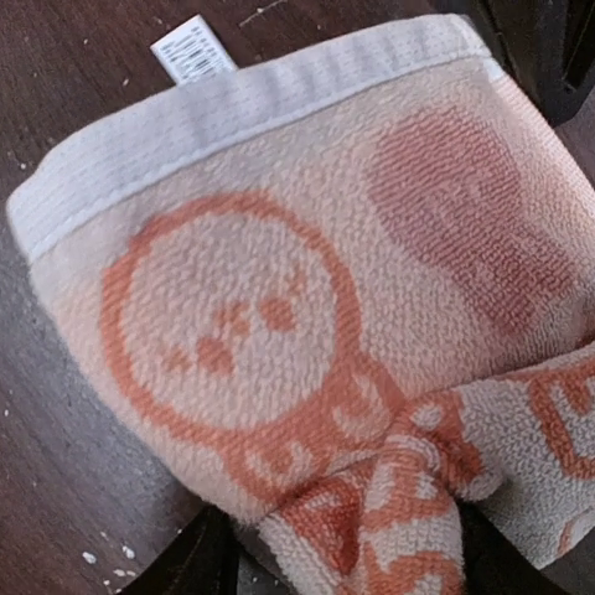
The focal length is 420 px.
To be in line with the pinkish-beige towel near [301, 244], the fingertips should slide 0.7 centimeters to the left.
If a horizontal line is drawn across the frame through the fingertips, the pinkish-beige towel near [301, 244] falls above it.
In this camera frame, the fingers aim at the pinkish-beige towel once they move up.
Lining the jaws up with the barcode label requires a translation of 4.0 centimeters to the left and 10.8 centimeters up.
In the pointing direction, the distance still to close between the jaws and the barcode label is 5.4 centimeters.
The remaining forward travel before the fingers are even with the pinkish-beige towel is 1.5 centimeters.
